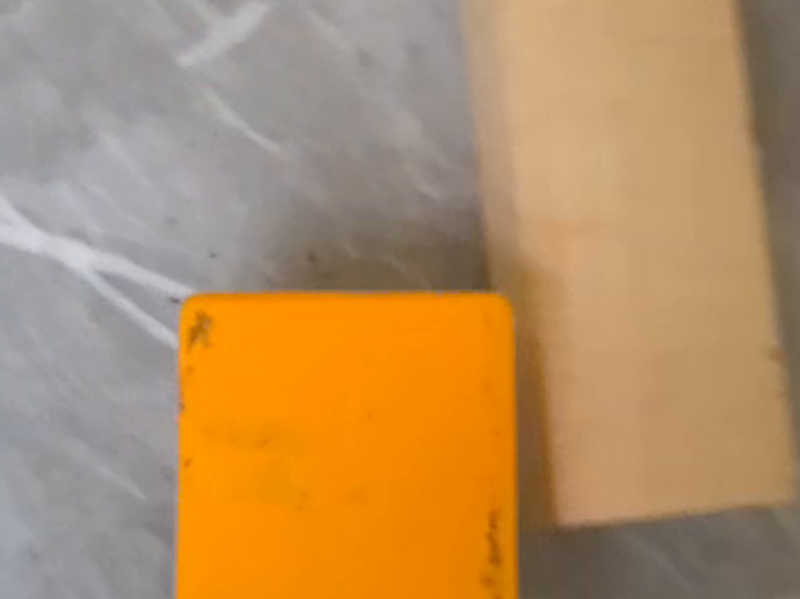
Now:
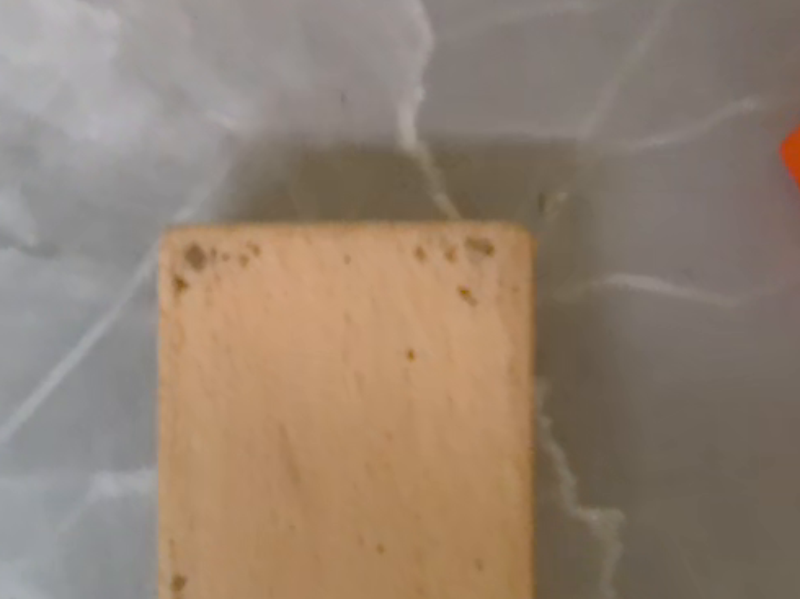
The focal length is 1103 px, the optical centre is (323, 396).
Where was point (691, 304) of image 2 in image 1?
out of view
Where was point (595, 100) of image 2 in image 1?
out of view
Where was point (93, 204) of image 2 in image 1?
out of view
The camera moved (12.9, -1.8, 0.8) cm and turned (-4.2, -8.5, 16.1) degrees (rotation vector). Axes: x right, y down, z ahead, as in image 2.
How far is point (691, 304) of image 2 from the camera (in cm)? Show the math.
Same point in image 1: out of view, so can't triangulate
Depth by eye: about 9.9 cm
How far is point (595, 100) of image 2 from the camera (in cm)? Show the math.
Same point in image 1: out of view, so can't triangulate
Depth by eye: about 10.0 cm
